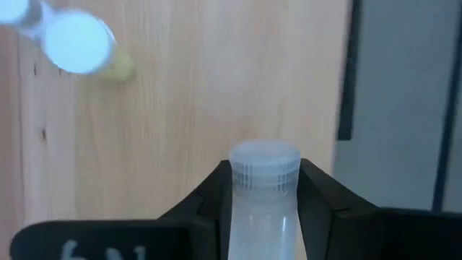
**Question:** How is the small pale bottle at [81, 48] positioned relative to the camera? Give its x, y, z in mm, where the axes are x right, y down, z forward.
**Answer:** -68, -37, 103

